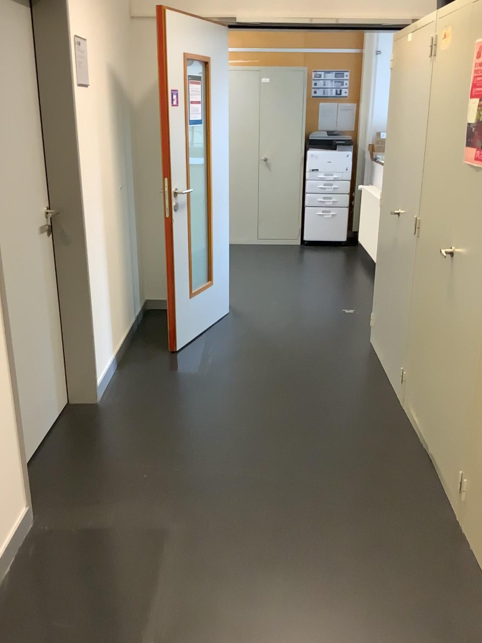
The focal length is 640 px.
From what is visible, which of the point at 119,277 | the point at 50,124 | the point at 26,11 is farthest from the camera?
the point at 119,277

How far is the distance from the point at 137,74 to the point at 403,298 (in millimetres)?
2294

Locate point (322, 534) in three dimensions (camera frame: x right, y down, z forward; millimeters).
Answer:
(300, 783, 2329)

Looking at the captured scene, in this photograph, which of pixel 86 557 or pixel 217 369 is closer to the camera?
pixel 86 557

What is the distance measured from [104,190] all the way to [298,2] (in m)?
1.92

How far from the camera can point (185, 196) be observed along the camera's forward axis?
4.00 meters

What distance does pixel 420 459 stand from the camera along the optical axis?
281 cm

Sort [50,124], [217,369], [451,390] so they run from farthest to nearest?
[217,369] → [50,124] → [451,390]

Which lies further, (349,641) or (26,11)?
(26,11)

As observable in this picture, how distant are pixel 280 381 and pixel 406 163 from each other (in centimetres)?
137

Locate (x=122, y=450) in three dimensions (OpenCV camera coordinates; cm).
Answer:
(-54, 59, 291)

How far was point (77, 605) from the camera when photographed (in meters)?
2.00

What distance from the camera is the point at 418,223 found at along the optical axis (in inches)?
120

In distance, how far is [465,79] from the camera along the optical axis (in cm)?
234

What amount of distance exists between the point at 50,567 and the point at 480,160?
2.03 metres

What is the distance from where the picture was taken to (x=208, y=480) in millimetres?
2675

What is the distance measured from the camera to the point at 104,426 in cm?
311

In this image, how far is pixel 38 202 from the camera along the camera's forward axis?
9.45 feet

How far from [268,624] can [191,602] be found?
26 centimetres

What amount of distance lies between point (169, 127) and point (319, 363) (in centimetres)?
167

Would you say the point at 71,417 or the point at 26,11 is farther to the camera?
the point at 71,417

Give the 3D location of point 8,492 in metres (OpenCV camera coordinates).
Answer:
(-0.78, 0.57, 2.14)

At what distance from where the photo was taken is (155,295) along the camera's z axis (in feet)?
15.0
